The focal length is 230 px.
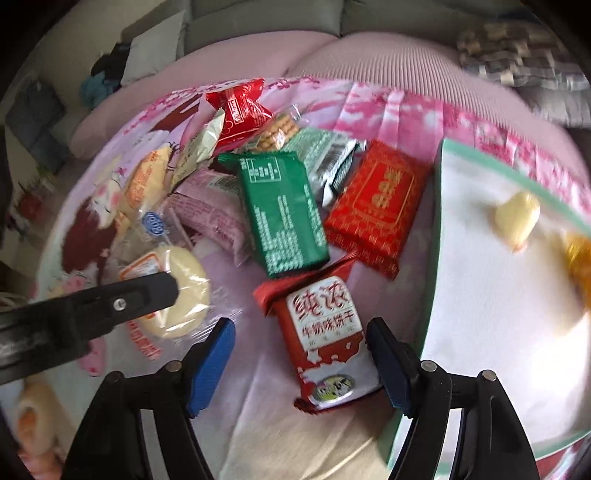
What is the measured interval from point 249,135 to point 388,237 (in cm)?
18.0

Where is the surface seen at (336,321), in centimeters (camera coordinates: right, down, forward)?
(1.8, 3.0, 10.8)

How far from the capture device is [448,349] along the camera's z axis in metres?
0.110

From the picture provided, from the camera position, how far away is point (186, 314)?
11.7cm

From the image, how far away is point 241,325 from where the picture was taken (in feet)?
0.454

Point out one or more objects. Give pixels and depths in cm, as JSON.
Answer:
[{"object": "white tray", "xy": [477, 265], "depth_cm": 12.6}, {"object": "green packet", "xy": [281, 213], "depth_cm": 12.1}, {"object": "red-and-white biscuit pack", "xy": [329, 343], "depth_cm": 10.5}]

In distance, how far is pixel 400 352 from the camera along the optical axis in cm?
8.1

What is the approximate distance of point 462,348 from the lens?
0.108 meters

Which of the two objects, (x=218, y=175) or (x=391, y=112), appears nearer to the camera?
(x=218, y=175)

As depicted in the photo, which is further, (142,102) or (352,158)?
(142,102)

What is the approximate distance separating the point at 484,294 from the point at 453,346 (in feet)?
0.147

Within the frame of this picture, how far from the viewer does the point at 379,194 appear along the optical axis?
5.87 inches

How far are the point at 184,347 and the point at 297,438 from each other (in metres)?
0.097

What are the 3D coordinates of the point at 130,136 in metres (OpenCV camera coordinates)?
(-0.304, -0.223, 0.275)

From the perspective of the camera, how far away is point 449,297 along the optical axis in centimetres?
12.2

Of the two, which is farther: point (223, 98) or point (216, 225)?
point (223, 98)

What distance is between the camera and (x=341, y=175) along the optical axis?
0.519 feet

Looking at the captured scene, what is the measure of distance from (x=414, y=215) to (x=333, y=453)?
0.164m
